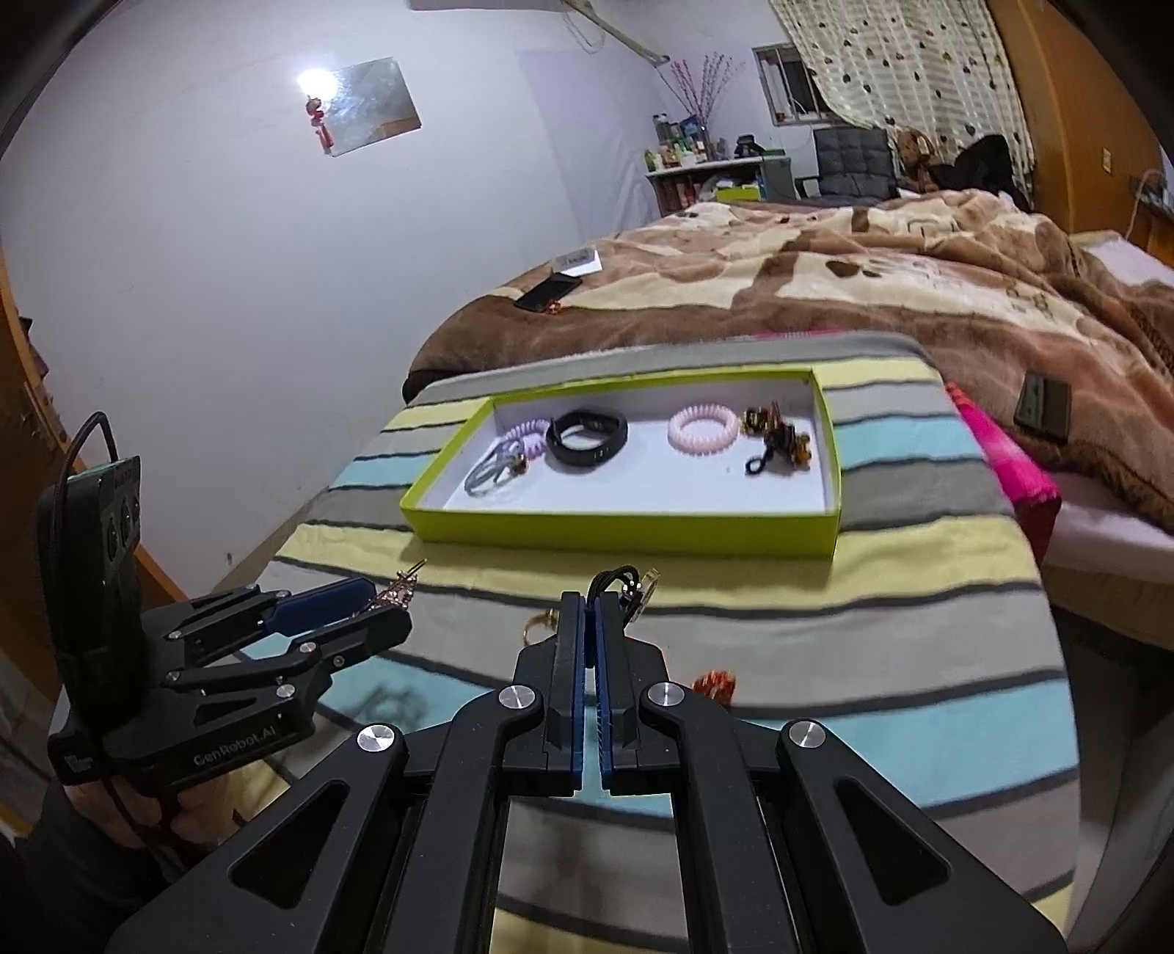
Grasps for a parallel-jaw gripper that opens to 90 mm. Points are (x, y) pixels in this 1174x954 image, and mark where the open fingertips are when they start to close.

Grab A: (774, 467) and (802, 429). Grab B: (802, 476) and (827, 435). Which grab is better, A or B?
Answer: A

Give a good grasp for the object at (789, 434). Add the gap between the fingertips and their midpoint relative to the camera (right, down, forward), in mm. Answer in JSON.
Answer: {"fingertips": [[765, 421], [799, 470]], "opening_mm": 57, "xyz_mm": [127, -32, 271]}

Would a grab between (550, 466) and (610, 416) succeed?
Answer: Yes

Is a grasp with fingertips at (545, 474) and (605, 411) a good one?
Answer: No

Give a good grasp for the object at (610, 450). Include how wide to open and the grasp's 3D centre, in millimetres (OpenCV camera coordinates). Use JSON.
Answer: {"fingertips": [[538, 458], [639, 422]], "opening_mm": 83, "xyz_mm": [4, -41, 344]}

